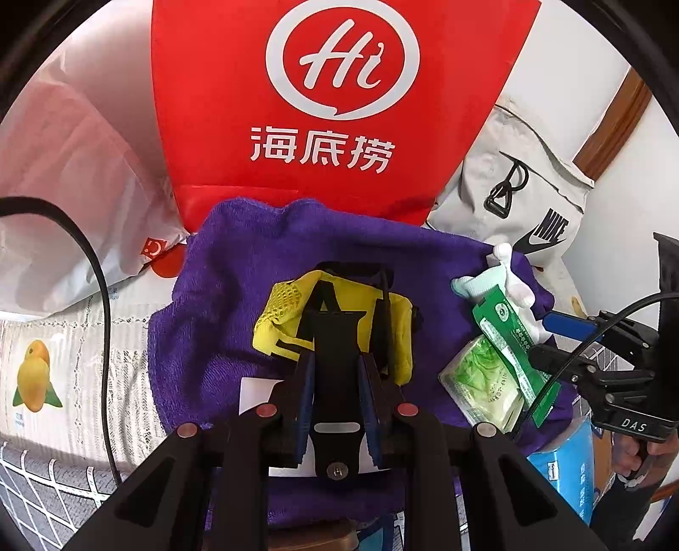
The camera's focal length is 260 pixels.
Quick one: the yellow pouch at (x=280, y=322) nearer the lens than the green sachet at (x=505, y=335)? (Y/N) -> Y
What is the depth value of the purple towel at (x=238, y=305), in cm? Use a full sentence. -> The purple towel at (x=238, y=305) lies at roughly 17.4 cm from the camera.
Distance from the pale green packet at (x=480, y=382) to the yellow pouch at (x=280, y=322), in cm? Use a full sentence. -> As the crow flies, the yellow pouch at (x=280, y=322) to the pale green packet at (x=480, y=382) is 15.1 cm.
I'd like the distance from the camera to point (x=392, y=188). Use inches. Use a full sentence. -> The camera sees point (x=392, y=188) at a depth of 7.4 in.
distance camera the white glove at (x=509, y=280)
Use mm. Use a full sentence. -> The white glove at (x=509, y=280) appears at a camera distance of 202 mm.
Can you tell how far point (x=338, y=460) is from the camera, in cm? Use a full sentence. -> Seen from the camera, point (x=338, y=460) lies at a depth of 10.5 cm.
